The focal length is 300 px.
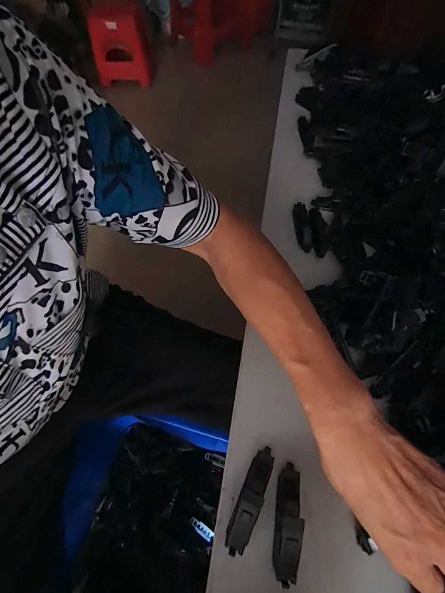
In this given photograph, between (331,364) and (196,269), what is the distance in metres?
0.574

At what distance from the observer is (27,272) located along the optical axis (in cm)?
21.5

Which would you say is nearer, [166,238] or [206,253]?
[166,238]

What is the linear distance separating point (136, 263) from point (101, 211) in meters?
0.553

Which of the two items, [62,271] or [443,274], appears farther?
[443,274]

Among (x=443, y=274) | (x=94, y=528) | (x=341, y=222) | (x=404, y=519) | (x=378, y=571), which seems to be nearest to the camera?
(x=404, y=519)

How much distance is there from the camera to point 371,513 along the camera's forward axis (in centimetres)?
19.3

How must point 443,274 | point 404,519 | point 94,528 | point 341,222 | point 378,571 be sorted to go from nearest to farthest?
point 404,519 → point 378,571 → point 443,274 → point 341,222 → point 94,528

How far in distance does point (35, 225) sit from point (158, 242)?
0.100 m

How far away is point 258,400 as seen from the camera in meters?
0.308

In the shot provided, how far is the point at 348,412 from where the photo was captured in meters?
0.204

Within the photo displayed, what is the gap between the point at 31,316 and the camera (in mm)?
230

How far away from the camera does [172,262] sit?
2.522 ft

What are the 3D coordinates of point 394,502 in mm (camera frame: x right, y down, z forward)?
(109, 130, 188)

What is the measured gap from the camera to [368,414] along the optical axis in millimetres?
206

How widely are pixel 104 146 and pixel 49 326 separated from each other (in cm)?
14.4

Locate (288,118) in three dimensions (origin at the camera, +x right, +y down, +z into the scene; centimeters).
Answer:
(12.2, -32.9, 55.2)

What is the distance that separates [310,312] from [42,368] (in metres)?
0.235

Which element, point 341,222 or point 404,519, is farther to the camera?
point 341,222

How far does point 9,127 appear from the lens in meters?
0.170

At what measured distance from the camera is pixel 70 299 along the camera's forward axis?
0.824 ft

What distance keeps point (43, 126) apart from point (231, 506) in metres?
0.315

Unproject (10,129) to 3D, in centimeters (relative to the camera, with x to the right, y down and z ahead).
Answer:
(-11.9, -9.4, 17.0)
